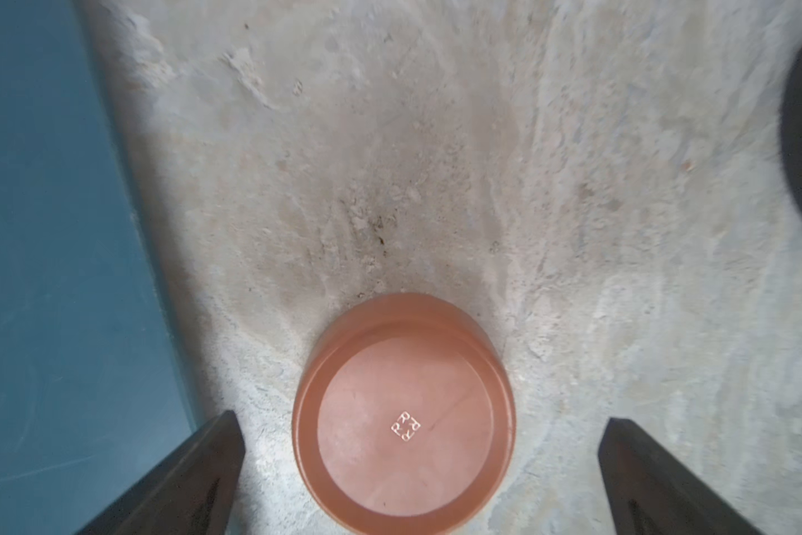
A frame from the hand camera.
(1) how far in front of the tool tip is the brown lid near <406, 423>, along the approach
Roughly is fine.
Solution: ~3 centimetres
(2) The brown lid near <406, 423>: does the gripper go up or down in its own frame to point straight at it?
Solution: down
